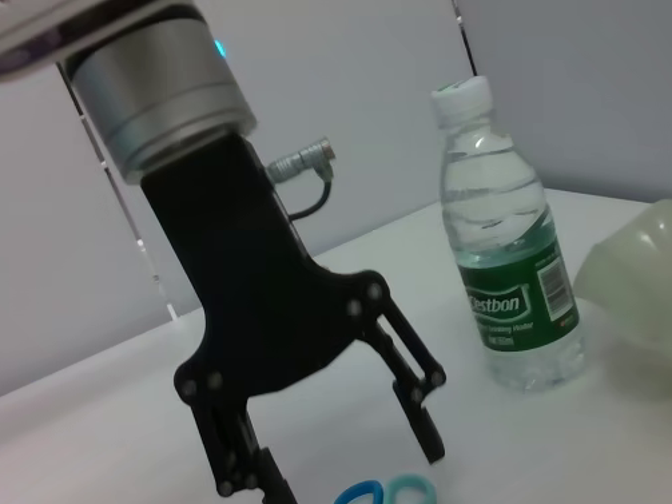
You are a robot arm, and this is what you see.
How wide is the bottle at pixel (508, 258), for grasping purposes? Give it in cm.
5.9 cm
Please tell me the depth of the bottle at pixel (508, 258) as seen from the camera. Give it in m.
0.436 m
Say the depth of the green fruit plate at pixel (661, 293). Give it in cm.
48.2 cm
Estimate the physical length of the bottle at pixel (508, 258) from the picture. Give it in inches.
7.0 in
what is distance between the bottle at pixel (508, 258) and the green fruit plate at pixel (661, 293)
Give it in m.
0.110 m
